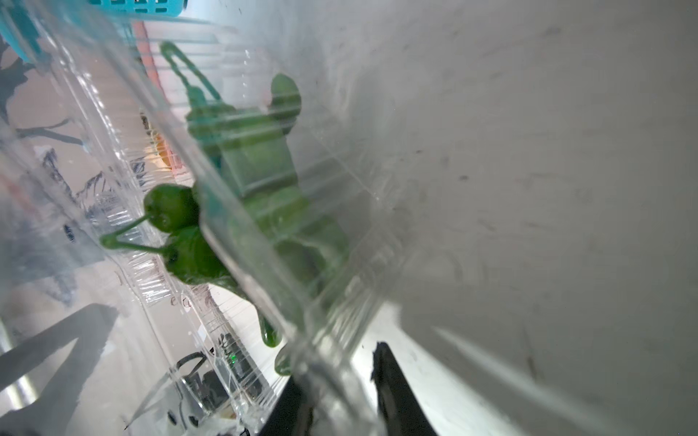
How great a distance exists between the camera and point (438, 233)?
0.078 metres

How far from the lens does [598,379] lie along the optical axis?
5.7cm

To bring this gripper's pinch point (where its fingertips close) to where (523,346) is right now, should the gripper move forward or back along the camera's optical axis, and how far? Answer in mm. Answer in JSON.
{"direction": "back", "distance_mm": 27}

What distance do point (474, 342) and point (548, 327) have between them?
2.3cm

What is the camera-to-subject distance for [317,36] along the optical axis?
0.094 metres

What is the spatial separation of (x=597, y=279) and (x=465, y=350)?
0.045m

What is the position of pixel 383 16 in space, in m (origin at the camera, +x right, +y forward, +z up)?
(0.011, 0.071, 0.054)

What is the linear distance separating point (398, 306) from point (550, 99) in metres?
0.081

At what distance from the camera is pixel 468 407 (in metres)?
0.088

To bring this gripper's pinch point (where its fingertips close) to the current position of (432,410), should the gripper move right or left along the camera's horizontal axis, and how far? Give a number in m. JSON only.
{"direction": "right", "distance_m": 0.036}

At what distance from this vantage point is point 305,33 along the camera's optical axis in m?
0.099

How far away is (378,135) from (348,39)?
3.2 centimetres

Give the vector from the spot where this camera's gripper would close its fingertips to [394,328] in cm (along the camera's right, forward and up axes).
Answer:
(2.1, 1.3, 0.4)

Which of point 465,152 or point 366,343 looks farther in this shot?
point 366,343

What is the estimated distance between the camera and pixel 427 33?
0.206 ft

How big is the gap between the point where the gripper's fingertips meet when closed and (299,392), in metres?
0.029

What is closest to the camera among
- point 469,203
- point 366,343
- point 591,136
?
point 591,136

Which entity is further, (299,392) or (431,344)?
(431,344)

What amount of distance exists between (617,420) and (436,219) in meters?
0.059

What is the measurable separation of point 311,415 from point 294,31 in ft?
0.435

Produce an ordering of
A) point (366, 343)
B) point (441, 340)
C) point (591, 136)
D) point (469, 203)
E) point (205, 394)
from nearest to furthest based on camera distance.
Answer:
point (591, 136), point (469, 203), point (441, 340), point (366, 343), point (205, 394)

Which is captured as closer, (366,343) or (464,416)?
(464,416)

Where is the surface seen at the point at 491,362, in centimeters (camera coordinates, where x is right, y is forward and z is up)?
(4.5, 7.7, -4.3)

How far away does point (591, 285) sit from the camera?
53 millimetres

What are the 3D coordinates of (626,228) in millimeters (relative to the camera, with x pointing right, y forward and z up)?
(53, 46, -2)

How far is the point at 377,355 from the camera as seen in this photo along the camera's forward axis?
3.51 inches

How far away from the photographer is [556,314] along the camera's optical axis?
5.9cm
